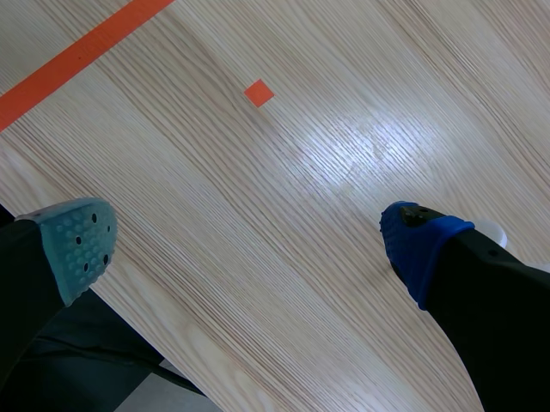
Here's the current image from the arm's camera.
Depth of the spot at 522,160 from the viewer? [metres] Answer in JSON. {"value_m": 0.358}
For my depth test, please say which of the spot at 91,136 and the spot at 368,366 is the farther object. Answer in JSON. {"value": "spot at 368,366"}
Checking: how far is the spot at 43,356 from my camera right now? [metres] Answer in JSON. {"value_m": 0.413}
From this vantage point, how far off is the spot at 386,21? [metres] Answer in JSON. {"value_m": 0.331}
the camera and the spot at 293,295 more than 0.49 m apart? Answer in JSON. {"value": false}
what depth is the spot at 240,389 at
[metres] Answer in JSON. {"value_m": 0.277}
